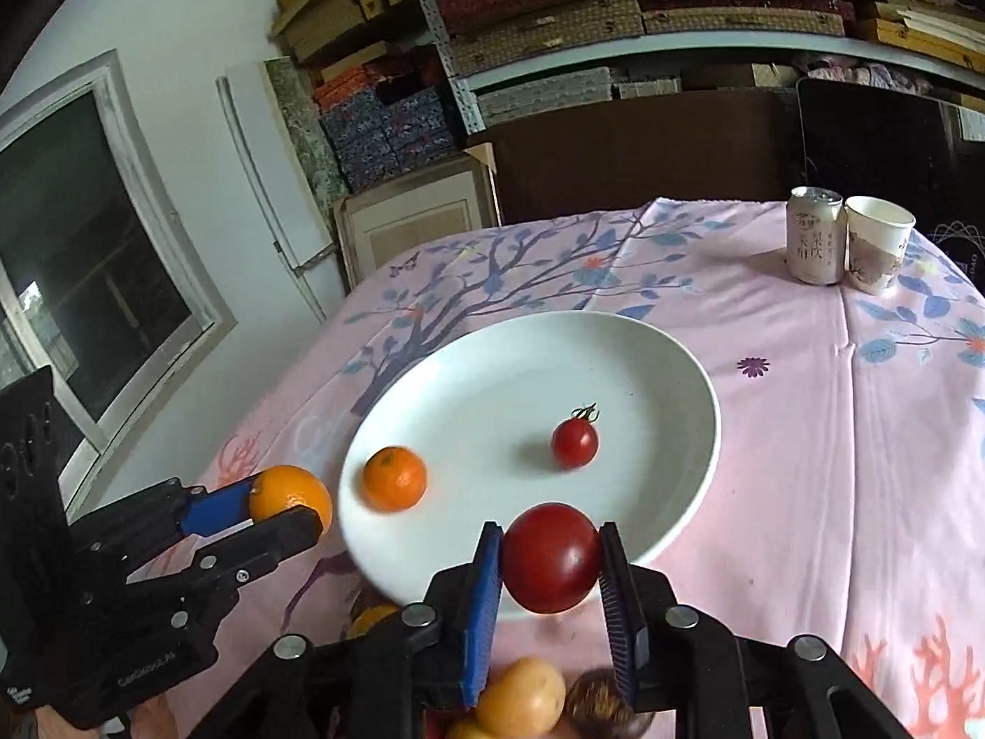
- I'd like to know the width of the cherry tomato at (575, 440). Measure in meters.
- The cherry tomato at (575, 440): about 0.028 meters.
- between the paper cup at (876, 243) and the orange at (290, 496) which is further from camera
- The paper cup is further.
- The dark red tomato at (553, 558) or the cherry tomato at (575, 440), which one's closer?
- The dark red tomato, by the look of it.
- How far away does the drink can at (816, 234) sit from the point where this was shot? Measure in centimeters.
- That's 32.1 centimeters.
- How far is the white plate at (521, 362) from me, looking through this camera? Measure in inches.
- It's about 13.9 inches away.
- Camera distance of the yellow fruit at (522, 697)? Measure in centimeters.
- That's 15.5 centimeters.
